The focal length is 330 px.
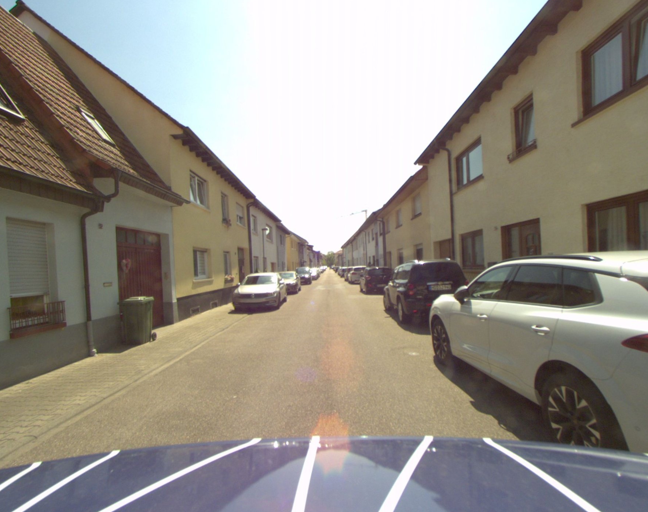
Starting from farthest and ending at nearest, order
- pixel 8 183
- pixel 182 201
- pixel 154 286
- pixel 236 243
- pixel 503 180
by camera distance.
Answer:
pixel 236 243
pixel 182 201
pixel 154 286
pixel 503 180
pixel 8 183

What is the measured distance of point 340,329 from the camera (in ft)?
28.9

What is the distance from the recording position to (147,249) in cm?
1022

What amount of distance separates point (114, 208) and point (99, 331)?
2827mm

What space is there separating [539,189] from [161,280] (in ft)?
34.2

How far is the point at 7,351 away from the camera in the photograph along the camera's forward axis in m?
4.86

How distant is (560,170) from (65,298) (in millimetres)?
9999

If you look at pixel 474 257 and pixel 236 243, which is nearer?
pixel 474 257

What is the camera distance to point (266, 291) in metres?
12.8

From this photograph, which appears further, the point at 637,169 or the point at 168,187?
the point at 168,187

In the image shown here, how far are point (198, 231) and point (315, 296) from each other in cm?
823

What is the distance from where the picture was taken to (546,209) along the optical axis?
7431mm

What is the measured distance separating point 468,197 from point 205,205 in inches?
401

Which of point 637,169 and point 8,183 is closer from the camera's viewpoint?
point 8,183

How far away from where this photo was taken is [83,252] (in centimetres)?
663

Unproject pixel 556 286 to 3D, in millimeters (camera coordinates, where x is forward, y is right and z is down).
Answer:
(2856, 1955, 269)

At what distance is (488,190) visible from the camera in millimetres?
10082

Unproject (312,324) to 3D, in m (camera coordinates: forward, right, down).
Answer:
(9.58, -0.35, 2.00)

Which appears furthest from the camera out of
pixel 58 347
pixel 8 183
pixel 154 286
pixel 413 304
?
pixel 154 286

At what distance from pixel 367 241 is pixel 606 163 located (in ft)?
117

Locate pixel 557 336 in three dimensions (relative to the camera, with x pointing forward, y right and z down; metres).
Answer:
(2.61, 1.81, 0.63)

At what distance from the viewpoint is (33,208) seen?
558 cm

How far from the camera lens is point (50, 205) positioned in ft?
18.4
